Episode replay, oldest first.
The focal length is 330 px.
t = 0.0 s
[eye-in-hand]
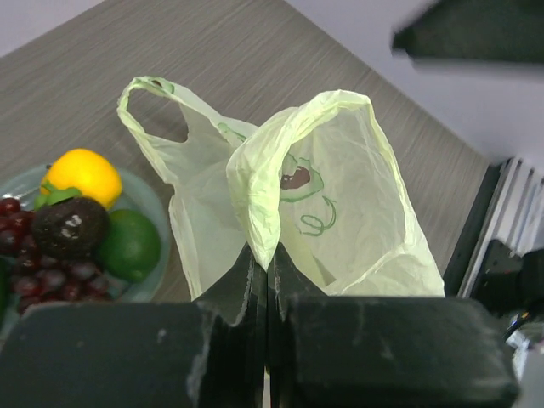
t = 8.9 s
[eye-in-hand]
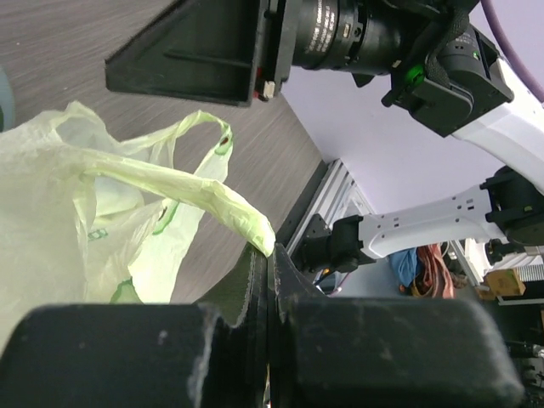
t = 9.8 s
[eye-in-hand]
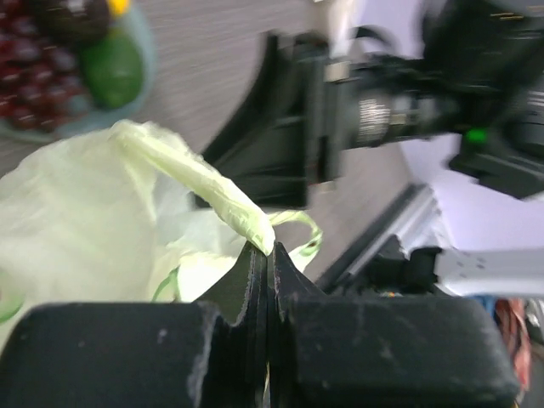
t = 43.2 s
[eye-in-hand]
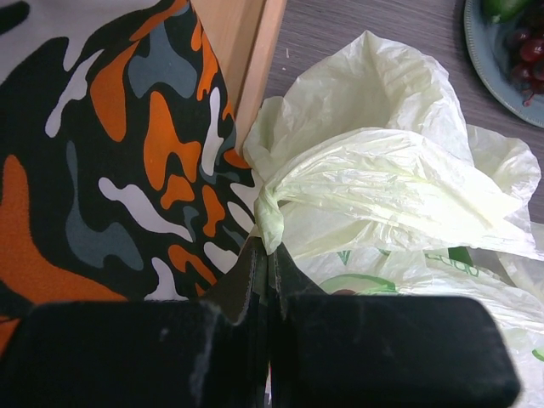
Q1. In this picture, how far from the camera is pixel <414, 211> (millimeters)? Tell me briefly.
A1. Roughly 158 mm from the viewpoint.

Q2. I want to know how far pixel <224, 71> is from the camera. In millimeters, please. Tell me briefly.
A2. About 328 mm from the camera.

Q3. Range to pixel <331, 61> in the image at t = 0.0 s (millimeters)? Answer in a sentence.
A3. That's 622 mm.

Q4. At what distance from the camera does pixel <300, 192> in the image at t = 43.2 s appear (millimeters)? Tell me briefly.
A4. About 143 mm from the camera.

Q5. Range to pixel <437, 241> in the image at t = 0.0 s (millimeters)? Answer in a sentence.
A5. I'd say 542 mm.

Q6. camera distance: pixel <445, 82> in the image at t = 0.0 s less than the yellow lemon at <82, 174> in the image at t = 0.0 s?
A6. No.

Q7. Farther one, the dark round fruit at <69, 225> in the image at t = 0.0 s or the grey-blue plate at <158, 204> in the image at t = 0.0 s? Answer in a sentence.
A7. The grey-blue plate lies farther out.

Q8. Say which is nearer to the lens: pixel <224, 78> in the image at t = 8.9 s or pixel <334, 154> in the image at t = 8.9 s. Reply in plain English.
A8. Pixel <224, 78> in the image at t = 8.9 s, by the look of it.

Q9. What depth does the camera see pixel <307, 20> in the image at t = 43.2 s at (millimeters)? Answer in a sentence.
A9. Its depth is about 347 mm.

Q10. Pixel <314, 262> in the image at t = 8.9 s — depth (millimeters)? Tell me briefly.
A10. Close to 617 mm.

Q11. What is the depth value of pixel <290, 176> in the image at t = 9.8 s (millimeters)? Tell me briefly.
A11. Maybe 221 mm.

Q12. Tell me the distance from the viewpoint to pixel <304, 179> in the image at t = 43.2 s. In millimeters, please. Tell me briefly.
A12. About 141 mm from the camera.

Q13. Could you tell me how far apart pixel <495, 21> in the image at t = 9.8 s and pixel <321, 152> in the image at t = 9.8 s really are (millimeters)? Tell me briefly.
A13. approx 116 mm

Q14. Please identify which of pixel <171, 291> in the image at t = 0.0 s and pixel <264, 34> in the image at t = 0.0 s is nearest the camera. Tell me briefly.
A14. Looks like pixel <171, 291> in the image at t = 0.0 s.

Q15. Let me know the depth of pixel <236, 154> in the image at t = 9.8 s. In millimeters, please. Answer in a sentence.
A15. I'd estimate 215 mm.

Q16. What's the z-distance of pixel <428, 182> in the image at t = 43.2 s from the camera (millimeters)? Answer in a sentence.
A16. I'd say 155 mm.

